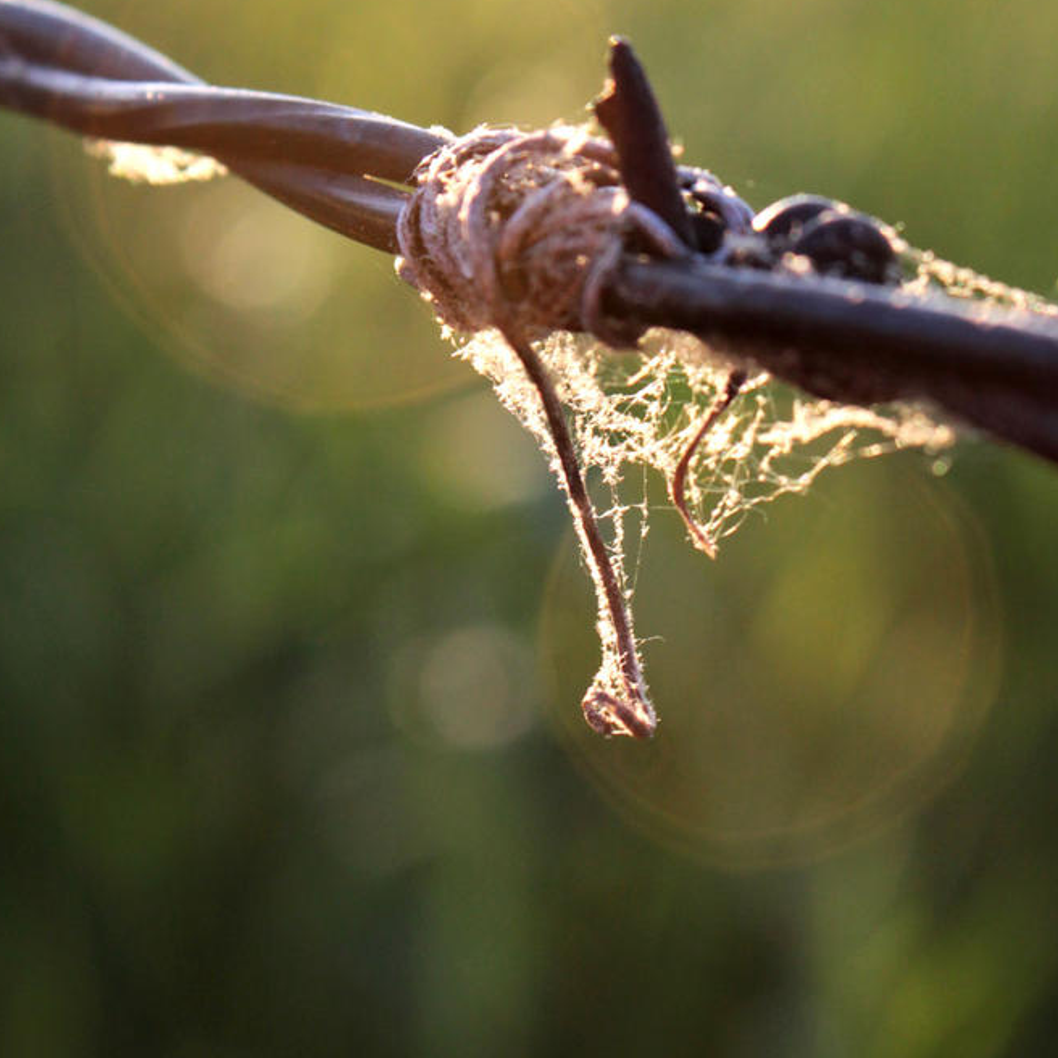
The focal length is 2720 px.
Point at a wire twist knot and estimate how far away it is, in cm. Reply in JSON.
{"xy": [520, 233], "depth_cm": 12.6}
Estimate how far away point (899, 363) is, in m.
0.113
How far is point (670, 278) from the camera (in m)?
0.118
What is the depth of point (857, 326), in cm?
11.3
